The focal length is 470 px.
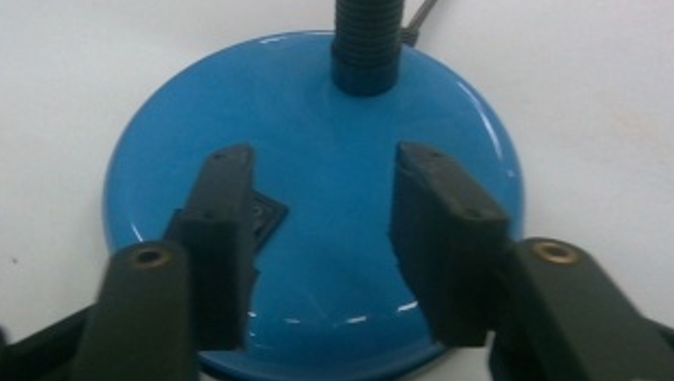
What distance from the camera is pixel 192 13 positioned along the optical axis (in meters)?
0.237

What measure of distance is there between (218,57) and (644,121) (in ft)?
0.557

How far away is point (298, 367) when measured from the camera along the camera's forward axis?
0.120 meters

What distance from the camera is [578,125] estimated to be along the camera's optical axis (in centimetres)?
19.4

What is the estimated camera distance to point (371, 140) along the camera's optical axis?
0.153m

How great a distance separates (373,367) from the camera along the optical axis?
12.3 centimetres

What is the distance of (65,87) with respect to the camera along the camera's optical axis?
20.2 cm

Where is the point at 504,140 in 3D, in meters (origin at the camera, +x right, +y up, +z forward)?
(0.054, 0.016, 0.158)

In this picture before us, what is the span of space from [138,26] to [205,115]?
107mm

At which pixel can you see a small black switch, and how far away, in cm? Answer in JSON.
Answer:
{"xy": [268, 218], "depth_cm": 13.4}

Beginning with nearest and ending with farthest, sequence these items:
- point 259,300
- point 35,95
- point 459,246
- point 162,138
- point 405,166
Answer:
point 459,246 → point 405,166 → point 259,300 → point 162,138 → point 35,95

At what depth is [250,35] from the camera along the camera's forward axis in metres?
0.226

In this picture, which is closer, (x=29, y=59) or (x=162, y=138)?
(x=162, y=138)

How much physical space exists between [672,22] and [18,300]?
11.85 inches

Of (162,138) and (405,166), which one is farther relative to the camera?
(162,138)

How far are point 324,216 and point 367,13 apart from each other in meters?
0.063

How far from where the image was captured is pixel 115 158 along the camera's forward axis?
0.489ft

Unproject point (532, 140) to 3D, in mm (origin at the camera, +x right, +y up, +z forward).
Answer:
(75, 19, 189)
